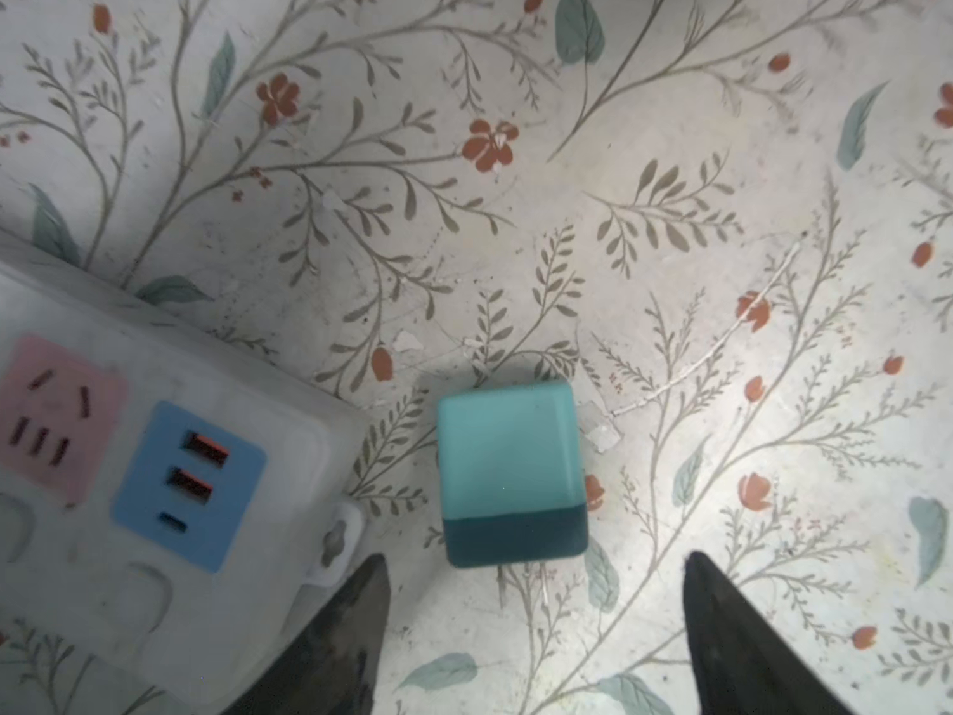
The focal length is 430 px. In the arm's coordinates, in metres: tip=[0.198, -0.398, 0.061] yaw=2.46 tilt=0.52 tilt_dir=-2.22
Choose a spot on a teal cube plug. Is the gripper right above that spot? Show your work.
Teal cube plug: at (512, 474)
Where the gripper would land: (532, 534)
Offset right in the picture: about -0.006 m
Offset up in the picture: about 0.016 m
Picture right, in the arm's axes = (cos(yaw), sin(yaw)) = (cos(2.46), sin(2.46)) = (-0.777, 0.630)
Picture up, in the arm's axes = (-sin(yaw), cos(yaw)) = (-0.630, -0.777)
Move = offset right * picture right + offset up * picture up = -0.006 * (-0.777, 0.630) + 0.016 * (-0.630, -0.777) = (-0.005, -0.016) m
Target = tip + move = (0.198, -0.398) + (-0.005, -0.016) = (0.193, -0.414) m
Distance to move = sqrt((-0.005)^2 + (-0.016)^2) = 0.017 m
Lined up (within 0.02 m)? 0.017 < 0.02, so yes
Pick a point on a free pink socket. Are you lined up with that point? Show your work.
Free pink socket: at (51, 422)
Where the gripper would land: (532, 534)
Offset right in the picture: about -0.131 m
Offset up in the picture: about 0.030 m
Picture right, in the arm's axes = (cos(yaw), sin(yaw)) = (cos(2.46), sin(2.46)) = (-0.777, 0.630)
Picture up, in the arm's axes = (-sin(yaw), cos(yaw)) = (-0.630, -0.777)
Move = offset right * picture right + offset up * picture up = -0.131 * (-0.777, 0.630) + 0.030 * (-0.630, -0.777) = (0.083, -0.106) m
Target = tip + move = (0.198, -0.398) + (0.083, -0.106) = (0.281, -0.504) m
Distance to move = sqrt(0.083^2 + (-0.106)^2) = 0.135 m
Lined up (within 0.02 m)? 0.135 >= 0.02, so no
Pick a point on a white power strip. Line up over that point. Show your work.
White power strip: at (122, 547)
Where the gripper would land: (532, 534)
Offset right in the picture: about -0.111 m
Offset up in the picture: about -0.001 m
Picture right, in the arm's axes = (cos(yaw), sin(yaw)) = (cos(2.46), sin(2.46)) = (-0.777, 0.630)
Picture up, in the arm's axes = (-sin(yaw), cos(yaw)) = (-0.630, -0.777)
Move = offset right * picture right + offset up * picture up = -0.111 * (-0.777, 0.630) + (-0.001) * (-0.630, -0.777) = (0.087, -0.069) m
Target = tip + move = (0.198, -0.398) + (0.087, -0.069) = (0.285, -0.467) m
Distance to move = sqrt(0.087^2 + (-0.069)^2) = 0.111 m
Lined up before the move (within 0.02 m)? 0.111 >= 0.02, so no
